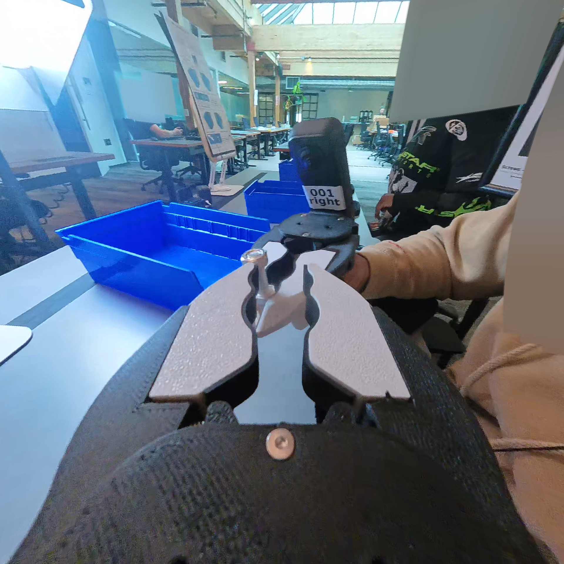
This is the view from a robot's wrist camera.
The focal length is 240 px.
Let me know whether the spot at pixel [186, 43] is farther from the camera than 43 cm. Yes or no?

yes

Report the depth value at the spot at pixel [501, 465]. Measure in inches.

7.6

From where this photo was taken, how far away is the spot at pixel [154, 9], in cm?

495.5

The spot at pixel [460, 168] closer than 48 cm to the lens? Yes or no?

no

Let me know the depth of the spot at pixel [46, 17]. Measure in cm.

36.8

